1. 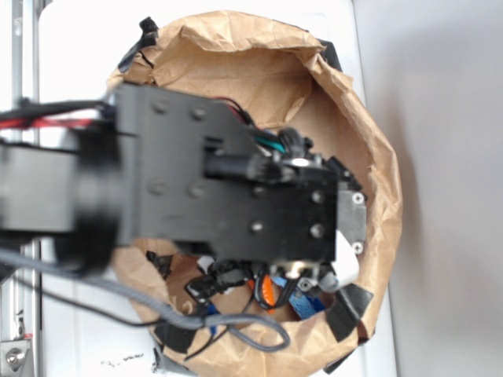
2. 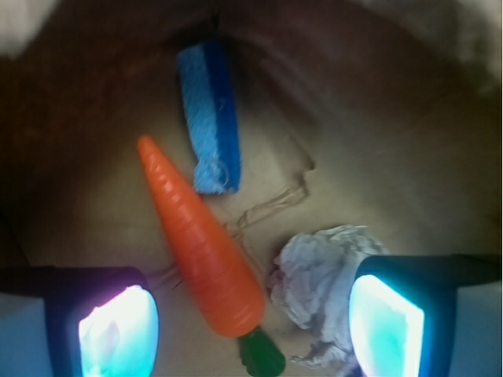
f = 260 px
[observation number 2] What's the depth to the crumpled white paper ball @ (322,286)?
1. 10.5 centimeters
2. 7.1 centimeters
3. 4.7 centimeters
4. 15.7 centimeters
1.

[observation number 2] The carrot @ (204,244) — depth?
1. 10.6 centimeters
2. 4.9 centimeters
1.

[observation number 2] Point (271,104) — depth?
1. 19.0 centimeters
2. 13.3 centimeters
2.

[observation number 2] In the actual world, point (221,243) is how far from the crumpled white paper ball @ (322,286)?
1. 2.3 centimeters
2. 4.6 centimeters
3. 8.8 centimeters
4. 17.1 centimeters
2.

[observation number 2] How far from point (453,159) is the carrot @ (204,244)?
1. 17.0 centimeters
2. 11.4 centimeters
2.

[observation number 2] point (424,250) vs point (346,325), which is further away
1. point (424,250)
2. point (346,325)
1.

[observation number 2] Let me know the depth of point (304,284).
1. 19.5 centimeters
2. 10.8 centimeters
2.

